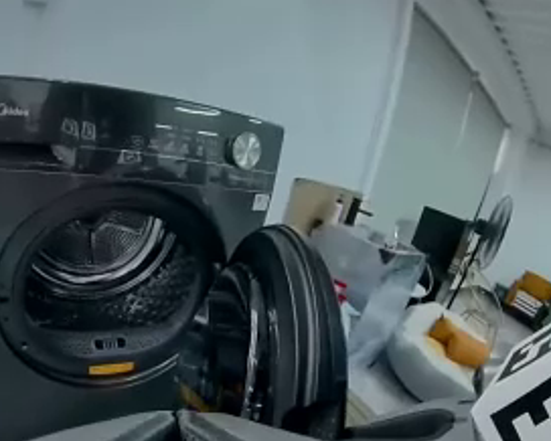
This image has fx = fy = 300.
1. Less than 0.4 m from the camera: is that where the machine at (96, 263) is? (Y/N)
N
